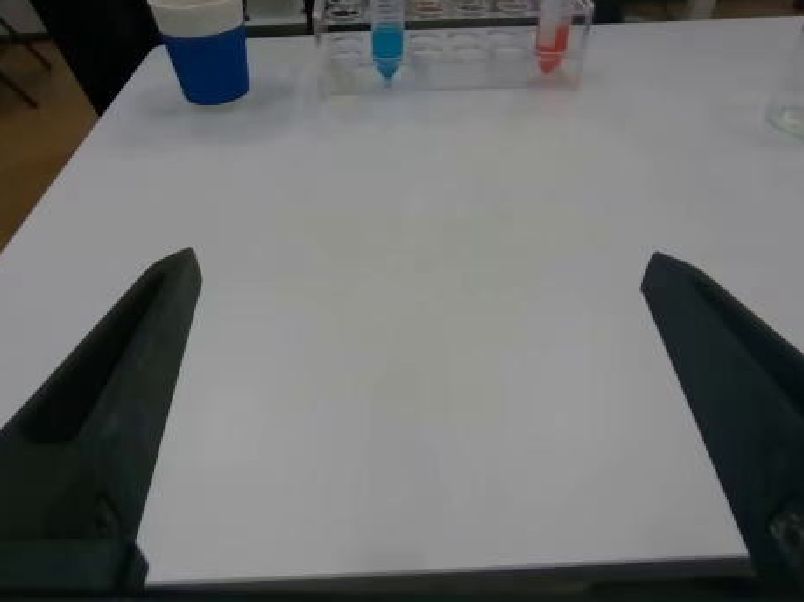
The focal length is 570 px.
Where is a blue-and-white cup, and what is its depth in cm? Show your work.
Pixel: (214, 65)
Edge pixels: (166, 45), (245, 39)
Size in the image = √((245 - 166)² + (45 - 39)²) = 79 px
Actual size ≈ 6.4 cm
Distance = focal length · actual size / size in the image = 570 · 6.4 / 79 = 46.2 cm
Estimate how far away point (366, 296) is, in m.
0.318
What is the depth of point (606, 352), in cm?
28.4
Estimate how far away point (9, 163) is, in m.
1.863
